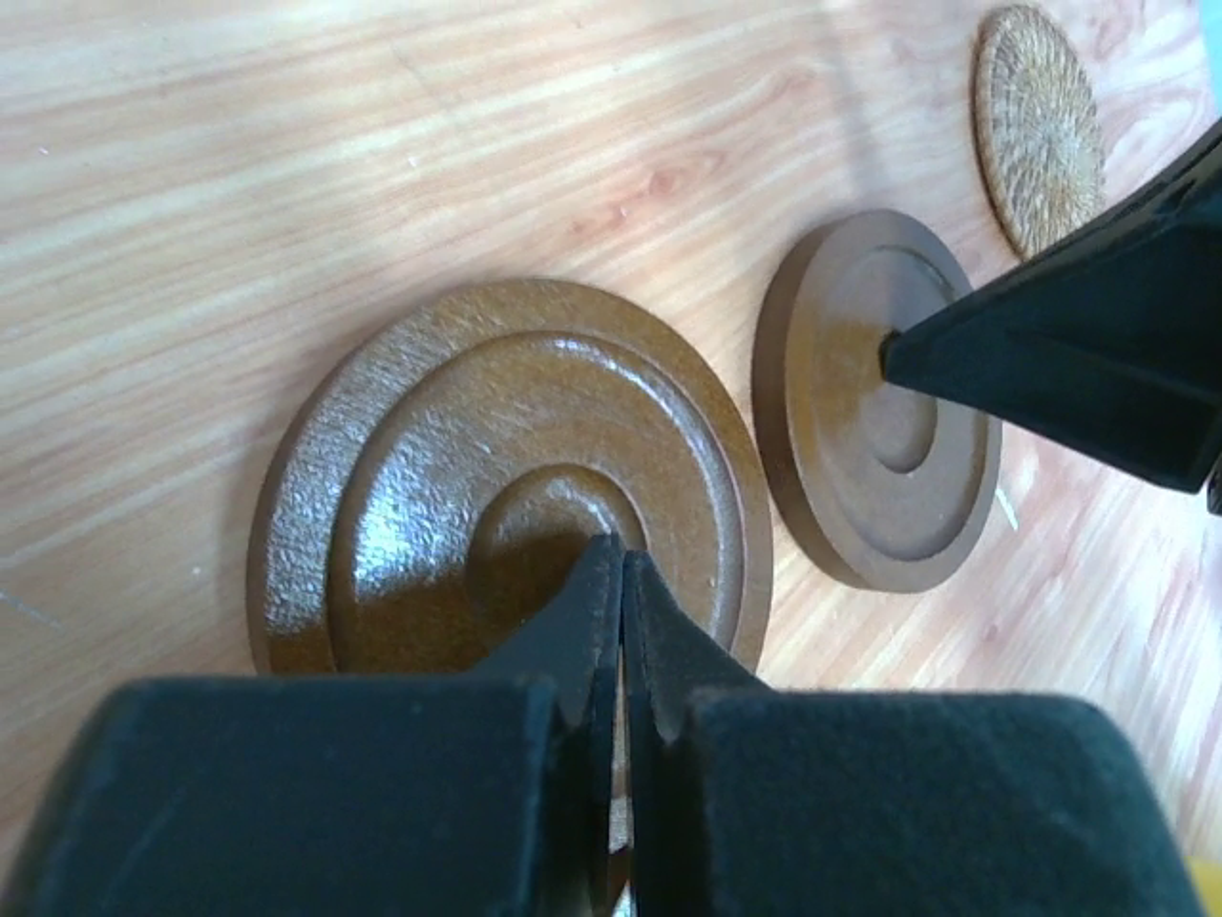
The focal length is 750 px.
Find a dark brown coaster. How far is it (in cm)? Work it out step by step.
Pixel: (881, 469)
Edge pixels: (834, 226), (914, 592)
Span in the image = √((914 − 834)² + (592 − 226)²) = 375 px
True span ≈ 10.4 cm
Distance = focal length × true span ÷ span in the image = 750 × 10.4 ÷ 375 = 20.8 cm
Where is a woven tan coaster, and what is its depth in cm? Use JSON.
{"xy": [1037, 119], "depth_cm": 28.8}
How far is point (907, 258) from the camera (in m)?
0.220
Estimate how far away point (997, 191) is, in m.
0.268
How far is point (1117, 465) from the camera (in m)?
0.179
